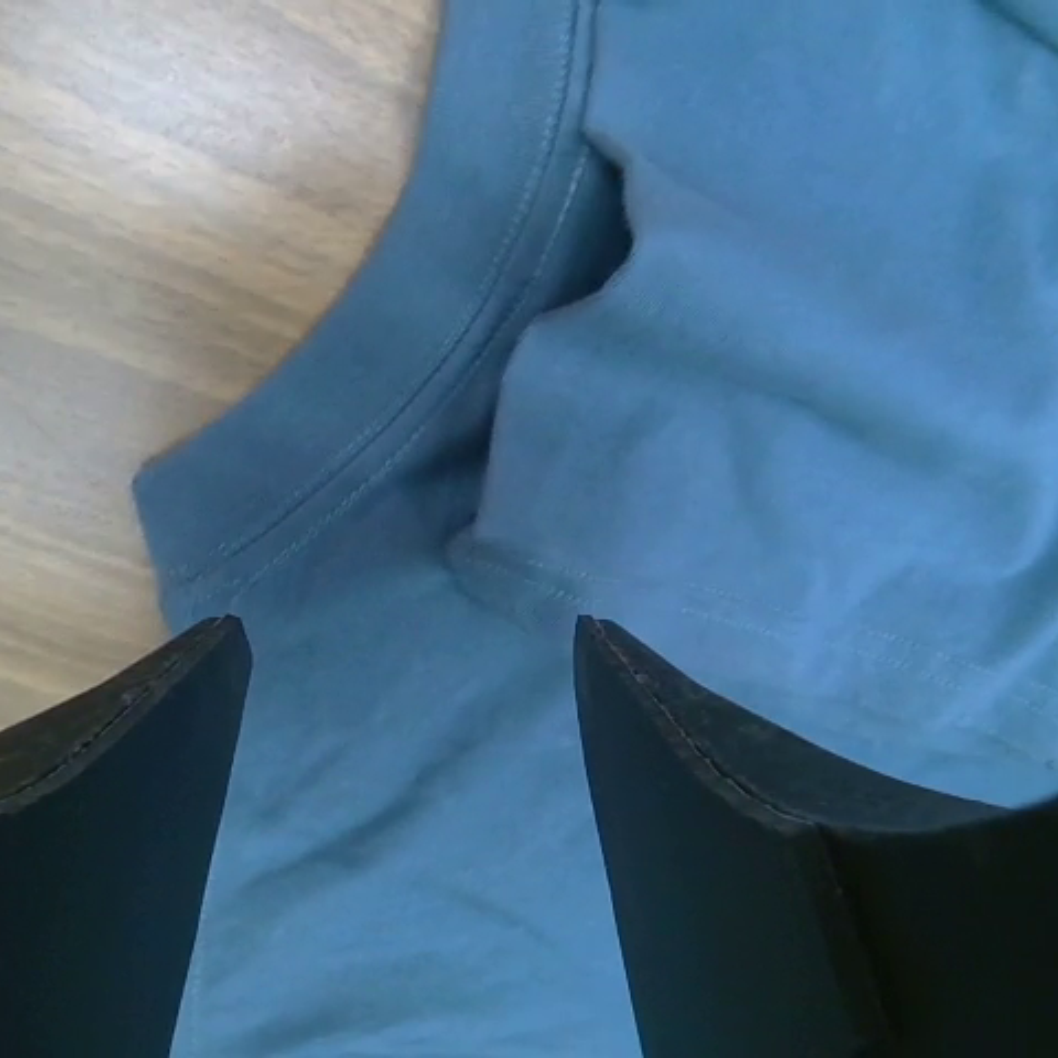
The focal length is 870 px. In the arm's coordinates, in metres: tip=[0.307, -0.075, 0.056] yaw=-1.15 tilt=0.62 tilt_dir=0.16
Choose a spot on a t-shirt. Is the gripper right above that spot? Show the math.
T-shirt: at (732, 342)
Spot straight below the gripper: (382, 563)
Gap right in the picture ≈ 0.072 m
Gap up in the picture ≈ 0.047 m
Picture right, in the arm's axes = (cos(yaw), sin(yaw)) = (cos(-1.15), sin(-1.15)) = (0.408, -0.913)
Picture up, in the arm's axes = (-sin(yaw), cos(yaw)) = (0.913, 0.408)
Move = gap right × picture right + gap up × picture up = 0.072 × (0.408, -0.913) + 0.047 × (0.913, 0.408) = (0.072, -0.047) m
New position = tip + move = (0.307, -0.075) + (0.072, -0.047) = (0.379, -0.122) m
Length of the move = √(0.072² + (-0.047)²) = 0.086 m
Lined up (within 0.02 m)? 0.086 ≥ 0.02, so no
